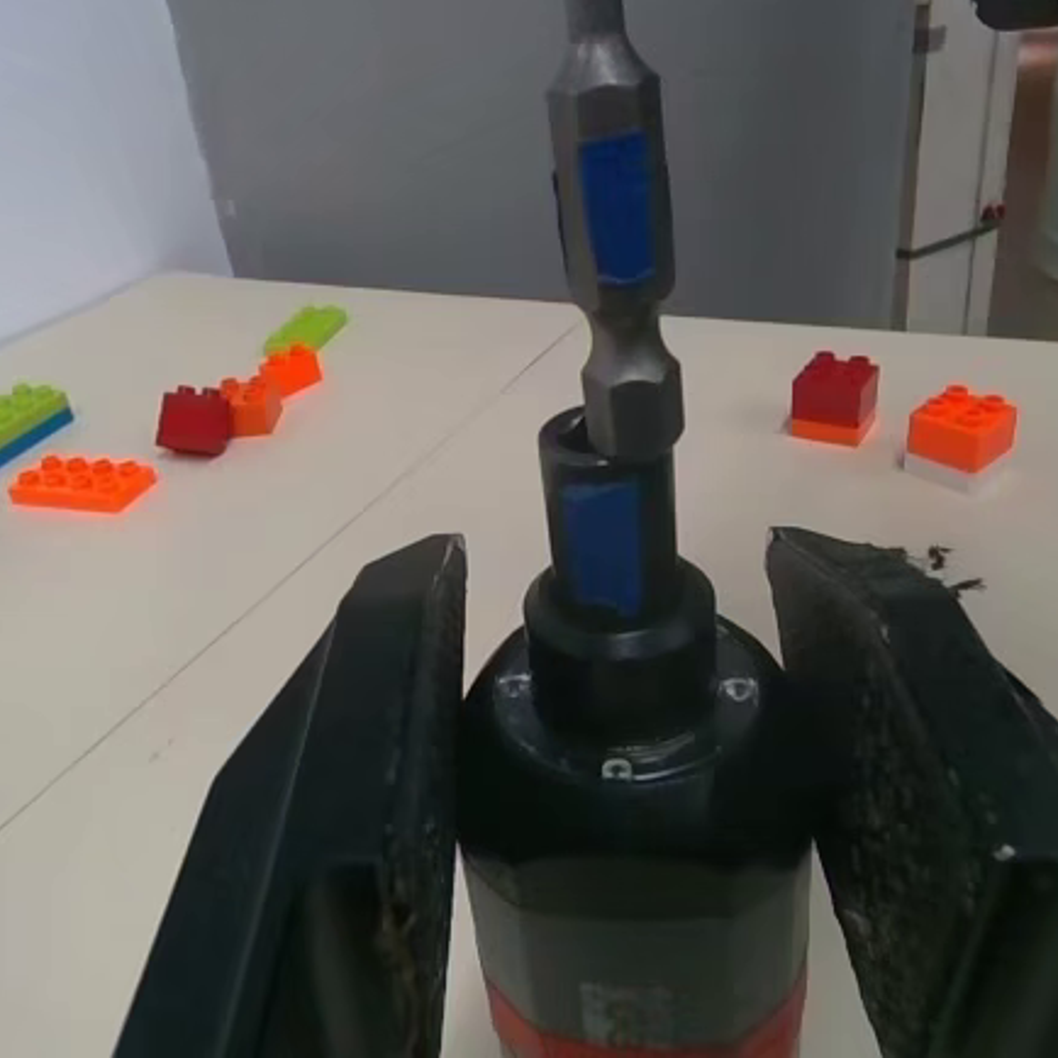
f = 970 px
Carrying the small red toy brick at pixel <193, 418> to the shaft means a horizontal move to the right in the frame.
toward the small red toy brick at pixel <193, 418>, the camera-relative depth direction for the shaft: farther
